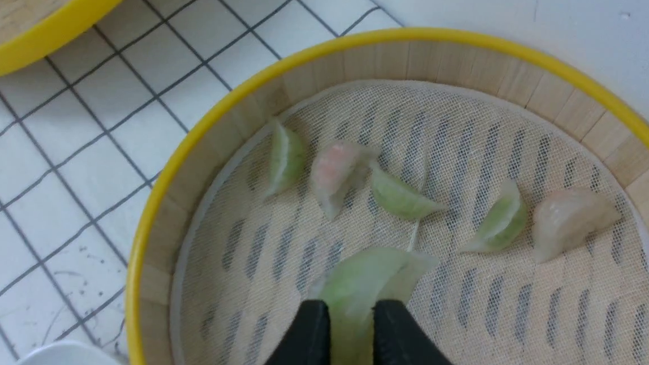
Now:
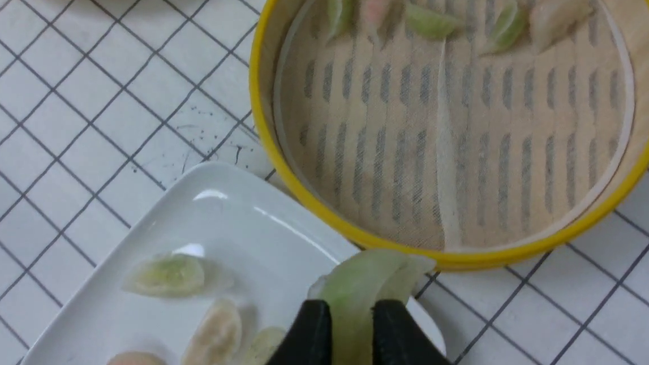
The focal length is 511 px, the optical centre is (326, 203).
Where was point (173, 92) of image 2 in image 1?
[62, 224]
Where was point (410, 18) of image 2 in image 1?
[375, 190]
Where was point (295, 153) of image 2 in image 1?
[187, 351]
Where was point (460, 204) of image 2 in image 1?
out of view
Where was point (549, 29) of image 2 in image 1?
[560, 237]
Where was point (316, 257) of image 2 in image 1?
out of view
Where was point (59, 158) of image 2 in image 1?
out of view
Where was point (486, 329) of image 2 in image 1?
out of view
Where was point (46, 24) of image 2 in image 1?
out of view
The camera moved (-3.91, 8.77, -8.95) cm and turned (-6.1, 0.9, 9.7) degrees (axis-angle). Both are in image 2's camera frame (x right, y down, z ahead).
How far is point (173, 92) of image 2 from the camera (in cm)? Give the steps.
In image 1: (62, 224)
Lens distortion: small
With the camera's turn undone = (62, 224) rotated by (6.1, -0.9, -9.7) degrees = (55, 215)
Shift in y = 215 − 92 = 123 px
Pixels from centre = 215 − 203 = 12 px
Depth = (focal length × move down − pixels from centre × move ahead) ÷ shift = (511 × 8.77 − 12 × (-8.95)) ÷ 123 = (4481.47 − (-107.4)) ÷ 123 = 4588.87 ÷ 123 = 37.3 cm
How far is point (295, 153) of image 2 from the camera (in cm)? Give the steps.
In image 1: (187, 351)
Lens distortion: small
With the camera's turn undone = (187, 351) rotated by (6.1, -0.9, -9.7) degrees = (204, 316)
Shift in y = 316 − 153 = 163 px
Pixels from centre = 316 − 203 = 113 px
Depth = (focal length × move down − pixels from centre × move ahead) ÷ shift = (511 × 8.77 − 113 × (-8.95)) ÷ 163 = (4481.47 − (-1011.35)) ÷ 163 = 5492.82 ÷ 163 = 33.7 cm
